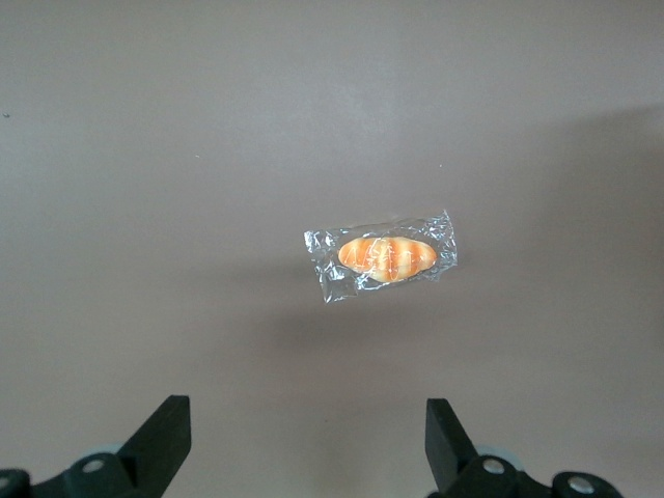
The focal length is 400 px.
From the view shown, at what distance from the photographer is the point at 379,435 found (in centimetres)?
61.2

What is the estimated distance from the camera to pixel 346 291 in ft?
1.899

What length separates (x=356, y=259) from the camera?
56.6cm

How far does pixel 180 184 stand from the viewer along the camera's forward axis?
563 millimetres

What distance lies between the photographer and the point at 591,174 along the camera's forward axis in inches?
21.74

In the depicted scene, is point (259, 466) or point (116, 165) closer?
point (116, 165)

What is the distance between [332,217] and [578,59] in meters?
0.385

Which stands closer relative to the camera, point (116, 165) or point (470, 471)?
point (470, 471)

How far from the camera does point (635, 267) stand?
0.575 metres

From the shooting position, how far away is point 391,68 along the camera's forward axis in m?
0.534

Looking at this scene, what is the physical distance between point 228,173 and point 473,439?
1.755 ft

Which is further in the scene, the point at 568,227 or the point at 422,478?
the point at 422,478

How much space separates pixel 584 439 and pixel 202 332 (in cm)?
60.0

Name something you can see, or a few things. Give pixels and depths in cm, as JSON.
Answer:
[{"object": "wrapped roll", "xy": [384, 256], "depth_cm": 55.6}]

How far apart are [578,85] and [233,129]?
46.5 cm

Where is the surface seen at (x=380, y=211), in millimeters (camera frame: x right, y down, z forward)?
(63, -61, 566)

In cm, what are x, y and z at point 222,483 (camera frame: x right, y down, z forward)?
(-17.8, 36.4, 63.4)

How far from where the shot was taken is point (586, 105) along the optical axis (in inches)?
21.08
